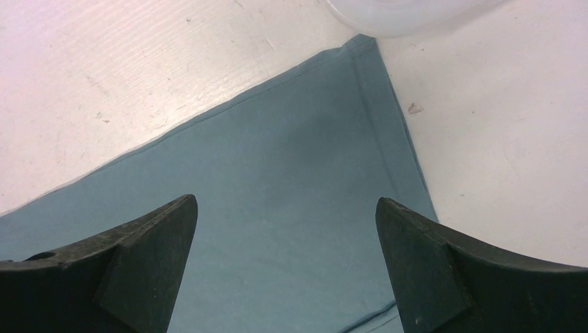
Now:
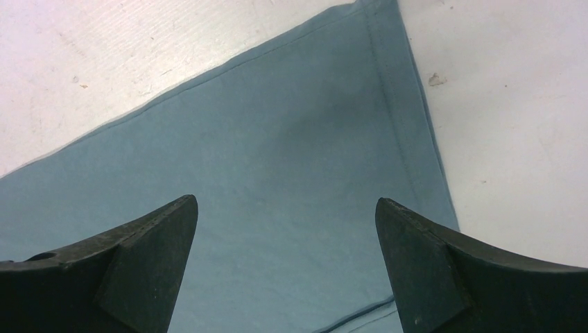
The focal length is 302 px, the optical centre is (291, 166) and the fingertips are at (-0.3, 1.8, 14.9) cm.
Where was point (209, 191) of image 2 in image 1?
[218, 212]
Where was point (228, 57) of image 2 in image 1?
[235, 93]
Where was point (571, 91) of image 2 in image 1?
[527, 116]
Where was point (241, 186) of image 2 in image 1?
[247, 206]
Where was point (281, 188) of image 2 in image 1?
[283, 207]
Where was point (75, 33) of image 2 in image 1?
[101, 76]
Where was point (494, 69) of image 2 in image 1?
[462, 99]
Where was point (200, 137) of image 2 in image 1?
[210, 163]
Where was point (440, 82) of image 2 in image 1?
[418, 110]
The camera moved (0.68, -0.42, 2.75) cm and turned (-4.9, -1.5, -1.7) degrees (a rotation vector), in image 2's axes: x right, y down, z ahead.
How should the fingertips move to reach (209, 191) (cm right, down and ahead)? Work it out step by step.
Same point in image 1: (218, 212)
Lens distortion: small
With the camera's turn undone = (218, 212) rotated by (4.9, 1.5, 1.7) degrees = (226, 184)
Disparity in x = 226 − 209 = 17 px
Pixels from centre = 226 − 291 = -65 px
Depth = (focal length × move right − pixels from centre × move ahead) / disparity = (302 × 0.68 − (-65) × 2.75) / 17 = (205.36 − (-178.75)) / 17 = 384.11 / 17 = 22.6 cm
Right of the camera = (x − centre x) × depth / focal length = (209 − 291) × 22.6 / 302 = -6.1 cm
Down from the camera = (y − centre y) × depth / focal length = (191 − 166) × 22.6 / 302 = 1.9 cm
From the fingertips = (right, down, depth) − fingertips = (-6.1, 1.9, 22.6) − (-0.3, 1.8, 14.9) = (-5.8, 0.1, 7.7) cm
Between the fingers? no
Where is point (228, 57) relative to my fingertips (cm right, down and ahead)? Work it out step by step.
Same point in image 1: (235, 93)
Lens distortion: small
With the camera's turn undone = (235, 93) rotated by (4.9, 1.5, 1.7) degrees = (244, 64)
Disparity in x = 244 − 228 = 16 px
Pixels from centre = 244 − 291 = -47 px
Depth = (focal length × move right − pixels from centre × move ahead) / disparity = (302 × 0.68 − (-47) × 2.75) / 16 = (205.36 − (-129.25)) / 16 = 334.61 / 16 = 20.9 cm
Right of the camera = (x − centre x) × depth / focal length = (228 − 291) × 20.9 / 302 = -4.4 cm
Down from the camera = (y − centre y) × depth / focal length = (57 − 166) × 20.9 / 302 = -7.5 cm
From the fingertips = (right, down, depth) − fingertips = (-4.4, -7.5, 20.9) − (-0.3, 1.8, 14.9) = (-4.1, -9.3, 6.0) cm
Between the fingers? no
